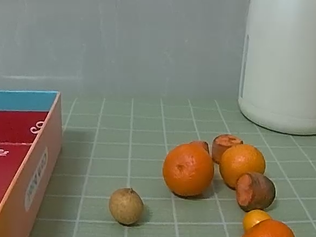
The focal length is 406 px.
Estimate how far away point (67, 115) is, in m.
0.48
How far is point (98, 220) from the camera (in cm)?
29.9
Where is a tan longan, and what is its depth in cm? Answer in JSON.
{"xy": [126, 205], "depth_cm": 28.5}
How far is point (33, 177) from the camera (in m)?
0.28
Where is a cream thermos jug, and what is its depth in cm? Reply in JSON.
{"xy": [298, 23], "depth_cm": 39.5}
